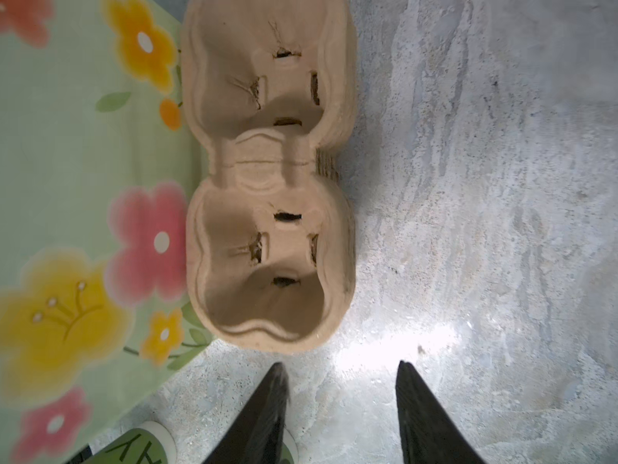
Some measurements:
### What is the distance between the pulp tray at (x=272, y=180) and point (x=145, y=380), measured point to point in centimeters? Return JSON.
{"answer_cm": 12.5}

### I want to know how far point (x=497, y=96) is from point (x=558, y=425). Report lengths in centimeters. Return JSON.
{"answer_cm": 23.7}

### the depth at point (x=497, y=96) in centimeters? Return JSON.
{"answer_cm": 17.3}

